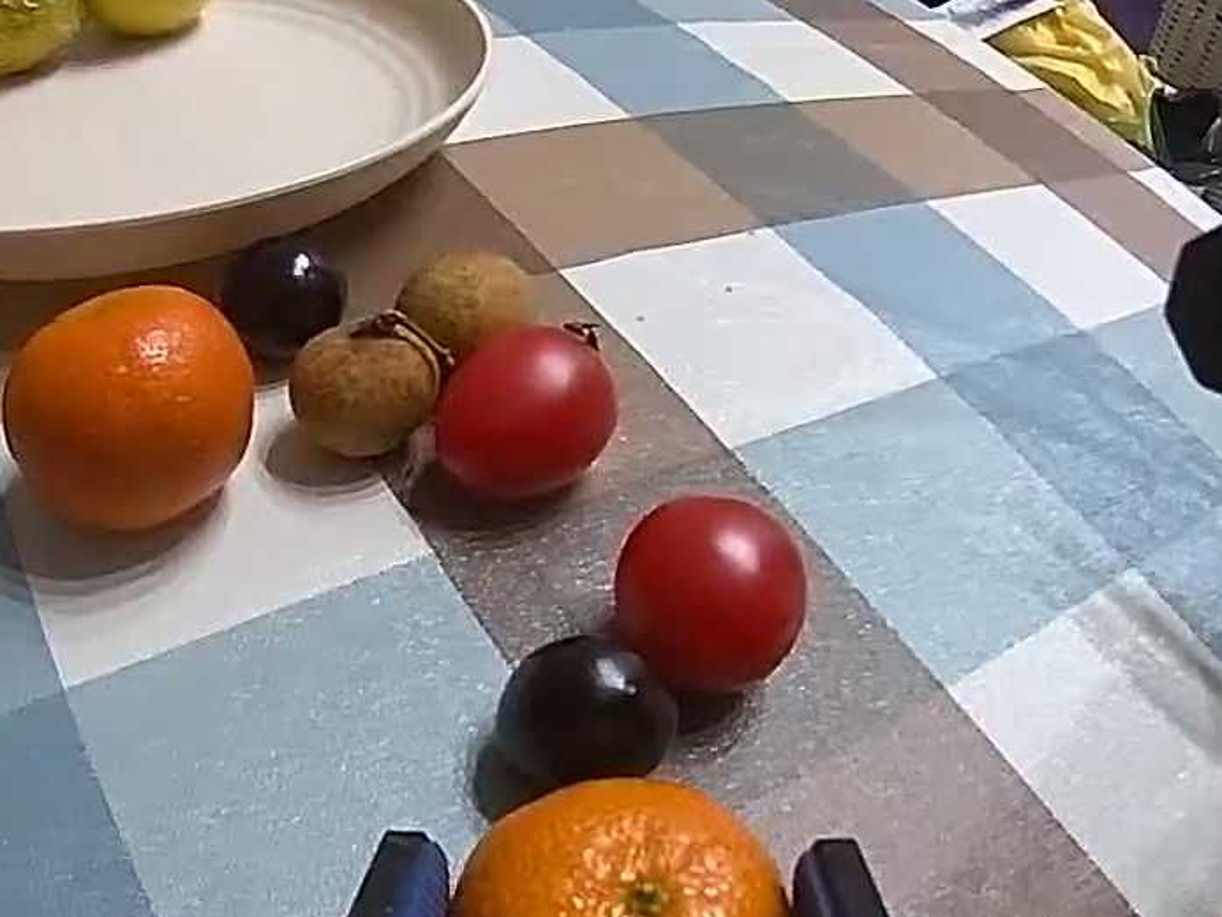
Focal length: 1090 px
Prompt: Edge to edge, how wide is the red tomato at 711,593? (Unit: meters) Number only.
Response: 0.029

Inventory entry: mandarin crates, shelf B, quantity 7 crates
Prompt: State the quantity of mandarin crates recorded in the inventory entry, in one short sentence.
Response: The recorded quantity is 7 crates.

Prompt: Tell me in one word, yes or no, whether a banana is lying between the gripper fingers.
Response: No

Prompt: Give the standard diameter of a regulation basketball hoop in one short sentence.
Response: A regulation basketball hoop is 18 inches (about 46 cm) in diameter.

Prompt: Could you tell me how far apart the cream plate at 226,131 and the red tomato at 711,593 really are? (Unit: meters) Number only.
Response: 0.193

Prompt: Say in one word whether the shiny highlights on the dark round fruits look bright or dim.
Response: Bright

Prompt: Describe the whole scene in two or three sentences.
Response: Several round fruits, some orange, some red, some dark and some brown, are spread over a checked tablecloth in blue, brown and white. A pale plate with yellowish-green items on it sits at the upper left. Two dark gripper fingers reach in at the bottom edge on either side of an orange fruit.

